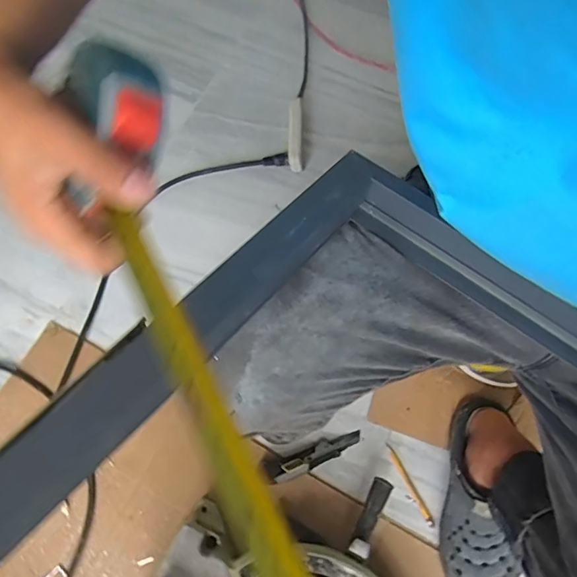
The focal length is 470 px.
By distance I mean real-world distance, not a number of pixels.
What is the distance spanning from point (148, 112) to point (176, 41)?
32.10 inches

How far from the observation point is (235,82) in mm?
972

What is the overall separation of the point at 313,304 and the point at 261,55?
2.646 feet

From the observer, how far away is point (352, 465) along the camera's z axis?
0.74 m

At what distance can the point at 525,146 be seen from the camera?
30.3cm

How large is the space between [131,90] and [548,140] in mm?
243

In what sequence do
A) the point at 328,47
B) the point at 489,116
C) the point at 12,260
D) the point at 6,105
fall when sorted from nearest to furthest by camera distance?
the point at 6,105, the point at 489,116, the point at 12,260, the point at 328,47

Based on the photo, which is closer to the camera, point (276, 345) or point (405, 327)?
point (276, 345)

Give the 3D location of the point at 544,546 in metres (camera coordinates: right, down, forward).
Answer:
(0.264, 0.266, 0.489)

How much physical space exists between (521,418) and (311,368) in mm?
530

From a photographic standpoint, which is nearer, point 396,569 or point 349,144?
point 396,569

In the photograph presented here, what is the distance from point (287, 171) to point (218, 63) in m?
0.30

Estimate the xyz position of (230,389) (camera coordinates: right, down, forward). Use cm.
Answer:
(-4.6, 7.9, 37.2)

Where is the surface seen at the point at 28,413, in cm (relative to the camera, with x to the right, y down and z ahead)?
(-43.4, 20.8, 79.0)

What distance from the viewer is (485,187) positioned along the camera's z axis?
345mm

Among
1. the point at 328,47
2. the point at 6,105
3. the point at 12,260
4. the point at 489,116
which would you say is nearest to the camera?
the point at 6,105

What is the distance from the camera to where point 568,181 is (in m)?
0.29

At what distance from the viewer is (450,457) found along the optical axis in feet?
2.33

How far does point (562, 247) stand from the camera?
0.32 metres

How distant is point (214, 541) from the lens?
67.0 centimetres

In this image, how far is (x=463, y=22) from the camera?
27.1 centimetres

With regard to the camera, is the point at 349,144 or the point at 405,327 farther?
the point at 349,144

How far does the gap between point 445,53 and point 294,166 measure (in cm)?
60.3
